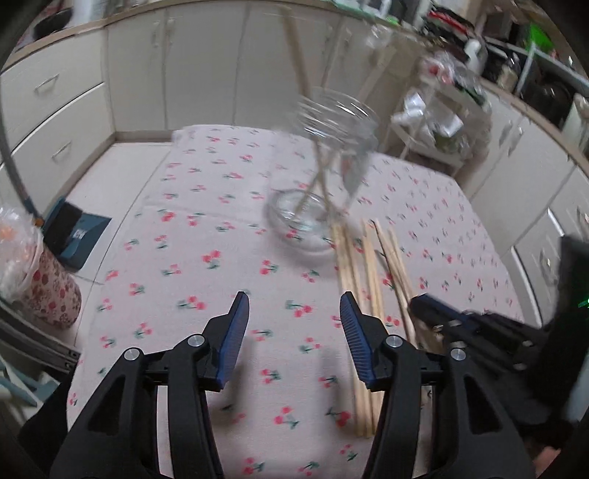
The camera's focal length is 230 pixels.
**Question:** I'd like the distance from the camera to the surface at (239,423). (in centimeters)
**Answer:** 10.6 centimeters

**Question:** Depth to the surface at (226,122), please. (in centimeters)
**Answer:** 97.8 centimeters

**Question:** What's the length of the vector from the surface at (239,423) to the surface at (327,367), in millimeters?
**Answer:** 73 millimeters

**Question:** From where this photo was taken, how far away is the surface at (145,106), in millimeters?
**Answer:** 838 millimeters

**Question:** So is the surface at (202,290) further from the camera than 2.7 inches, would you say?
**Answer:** yes

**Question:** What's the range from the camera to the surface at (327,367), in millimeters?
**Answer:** 143 millimeters

